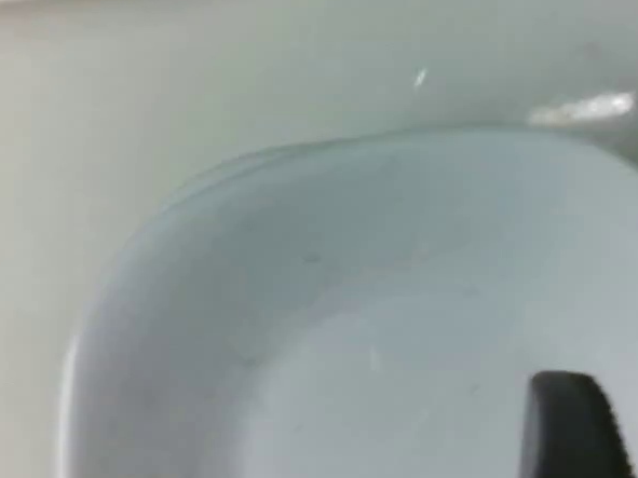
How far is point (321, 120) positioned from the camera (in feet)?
0.865

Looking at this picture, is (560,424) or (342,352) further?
(342,352)

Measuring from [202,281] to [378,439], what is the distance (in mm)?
55

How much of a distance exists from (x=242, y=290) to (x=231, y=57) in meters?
0.091

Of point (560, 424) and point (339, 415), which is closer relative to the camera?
point (560, 424)

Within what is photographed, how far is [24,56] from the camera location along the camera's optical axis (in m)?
0.266

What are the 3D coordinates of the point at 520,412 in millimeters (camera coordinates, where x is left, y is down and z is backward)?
(-44, 38, -212)

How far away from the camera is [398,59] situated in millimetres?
263

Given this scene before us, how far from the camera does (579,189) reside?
0.188 m

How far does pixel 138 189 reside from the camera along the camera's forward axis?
0.265 m

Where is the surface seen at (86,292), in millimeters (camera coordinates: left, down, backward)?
(62, 14, -264)

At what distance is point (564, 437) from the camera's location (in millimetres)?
99

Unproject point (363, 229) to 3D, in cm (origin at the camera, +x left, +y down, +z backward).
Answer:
(-0.9, -0.2, -19.7)

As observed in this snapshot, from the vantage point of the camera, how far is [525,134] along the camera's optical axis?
0.186 m

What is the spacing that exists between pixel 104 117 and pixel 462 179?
117 millimetres

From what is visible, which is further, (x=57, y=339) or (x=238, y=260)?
(x=57, y=339)

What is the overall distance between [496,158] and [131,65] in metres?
0.121

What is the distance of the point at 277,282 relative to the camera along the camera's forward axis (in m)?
0.201

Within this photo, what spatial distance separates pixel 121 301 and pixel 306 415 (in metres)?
0.052

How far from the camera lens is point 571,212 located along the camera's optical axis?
190 millimetres

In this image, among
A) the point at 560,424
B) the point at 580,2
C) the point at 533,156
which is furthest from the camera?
the point at 580,2

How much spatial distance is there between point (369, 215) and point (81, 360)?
6.2 cm

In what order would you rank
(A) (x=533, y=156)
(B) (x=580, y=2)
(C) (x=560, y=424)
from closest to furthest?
(C) (x=560, y=424)
(A) (x=533, y=156)
(B) (x=580, y=2)
